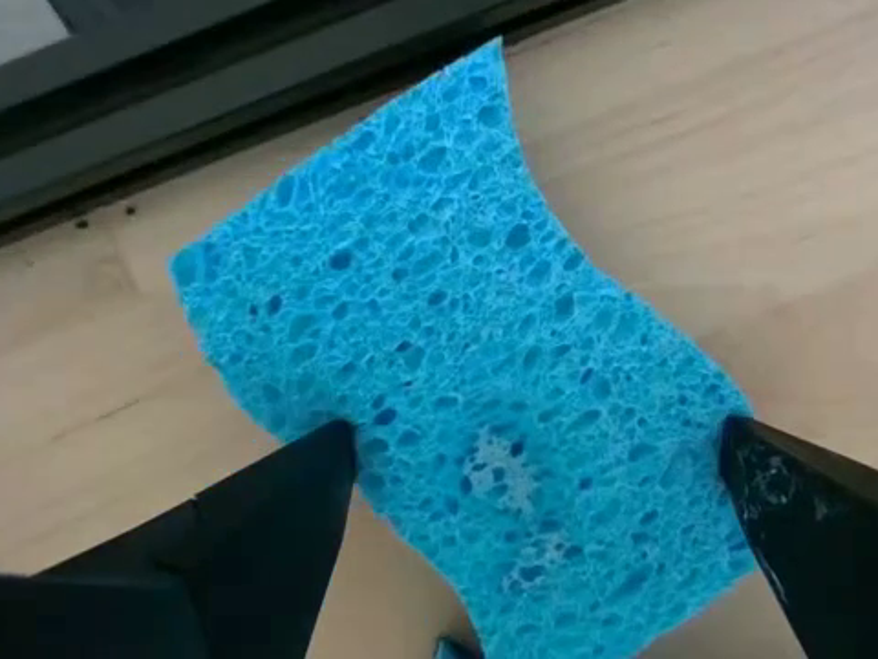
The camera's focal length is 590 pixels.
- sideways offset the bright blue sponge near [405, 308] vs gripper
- Left 2.3 centimeters
